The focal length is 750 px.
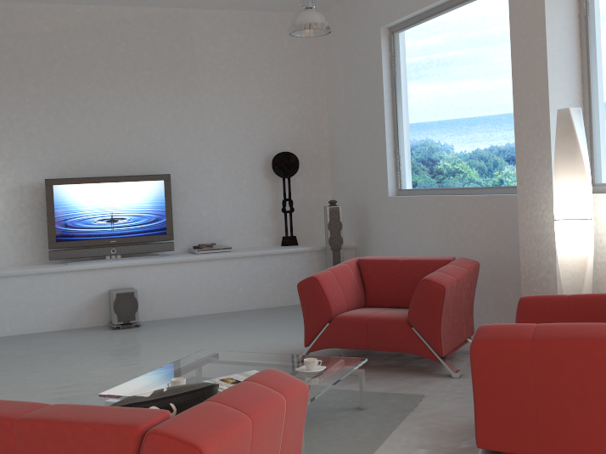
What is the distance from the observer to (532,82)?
5514 mm

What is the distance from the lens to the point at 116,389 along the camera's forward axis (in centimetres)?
412

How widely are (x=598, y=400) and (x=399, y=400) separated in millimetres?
1658

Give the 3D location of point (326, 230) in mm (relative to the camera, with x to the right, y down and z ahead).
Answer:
(263, 37, 8543)

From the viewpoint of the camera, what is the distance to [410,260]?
604 cm

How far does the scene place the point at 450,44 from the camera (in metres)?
7.03

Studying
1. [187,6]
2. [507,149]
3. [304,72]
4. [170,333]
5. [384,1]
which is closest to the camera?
[507,149]

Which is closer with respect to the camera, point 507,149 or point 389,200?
point 507,149

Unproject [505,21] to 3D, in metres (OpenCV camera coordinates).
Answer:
(1.68, -1.71, 6.26)

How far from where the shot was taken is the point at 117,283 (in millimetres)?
7919

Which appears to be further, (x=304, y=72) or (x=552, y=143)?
(x=304, y=72)

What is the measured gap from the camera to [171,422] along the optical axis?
6.80 ft

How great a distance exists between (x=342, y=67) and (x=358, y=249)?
2172mm

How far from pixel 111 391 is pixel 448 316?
2429 mm

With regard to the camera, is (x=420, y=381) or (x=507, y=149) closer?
(x=420, y=381)

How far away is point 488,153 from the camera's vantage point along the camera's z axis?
21.7 feet

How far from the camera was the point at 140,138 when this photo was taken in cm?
855

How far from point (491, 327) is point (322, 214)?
6.06m

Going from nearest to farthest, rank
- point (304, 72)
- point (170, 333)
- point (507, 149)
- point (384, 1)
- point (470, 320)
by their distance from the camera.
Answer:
point (470, 320) < point (507, 149) < point (170, 333) < point (384, 1) < point (304, 72)

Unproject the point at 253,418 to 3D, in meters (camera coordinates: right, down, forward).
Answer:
(-0.15, 0.58, 2.30)

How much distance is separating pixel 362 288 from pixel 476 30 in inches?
99.1

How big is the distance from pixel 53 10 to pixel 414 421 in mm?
6180

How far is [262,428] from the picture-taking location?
237cm
